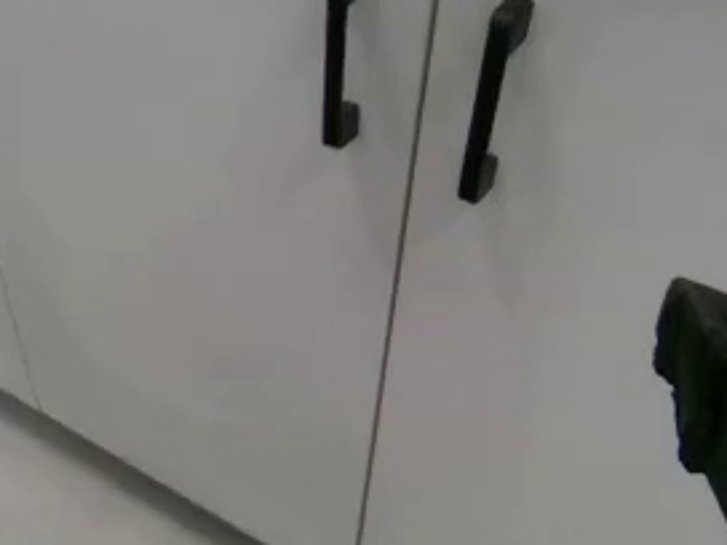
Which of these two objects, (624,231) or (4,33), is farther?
(4,33)

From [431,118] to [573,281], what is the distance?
0.366 ft

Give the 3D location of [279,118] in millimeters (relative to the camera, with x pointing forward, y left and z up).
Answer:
(506, 50, 88)

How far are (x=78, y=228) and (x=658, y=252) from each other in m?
0.46

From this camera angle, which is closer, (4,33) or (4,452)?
(4,33)

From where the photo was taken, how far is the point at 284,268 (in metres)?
0.58

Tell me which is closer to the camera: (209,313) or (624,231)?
(624,231)

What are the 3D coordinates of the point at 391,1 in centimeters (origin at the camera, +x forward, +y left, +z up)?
(42.7, -1.2, 12.9)

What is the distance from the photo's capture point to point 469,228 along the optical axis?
1.578ft

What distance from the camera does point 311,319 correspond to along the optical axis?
0.60 metres

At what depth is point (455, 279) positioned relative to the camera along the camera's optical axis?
19.91 inches

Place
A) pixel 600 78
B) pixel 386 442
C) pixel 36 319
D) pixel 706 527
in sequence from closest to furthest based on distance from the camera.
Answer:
pixel 600 78
pixel 706 527
pixel 386 442
pixel 36 319

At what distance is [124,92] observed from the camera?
565 millimetres

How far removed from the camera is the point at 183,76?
0.53m

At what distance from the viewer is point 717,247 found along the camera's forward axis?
41.2 cm

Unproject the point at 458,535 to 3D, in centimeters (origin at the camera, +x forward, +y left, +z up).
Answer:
(65.6, -7.0, -19.9)

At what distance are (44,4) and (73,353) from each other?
0.38m

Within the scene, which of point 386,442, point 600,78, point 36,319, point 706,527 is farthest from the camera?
point 36,319

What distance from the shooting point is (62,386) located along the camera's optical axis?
0.88 metres

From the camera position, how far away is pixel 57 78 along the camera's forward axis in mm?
596

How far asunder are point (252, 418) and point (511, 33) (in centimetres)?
43.4

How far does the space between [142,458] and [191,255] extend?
1.097 feet

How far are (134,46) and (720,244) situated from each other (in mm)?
349
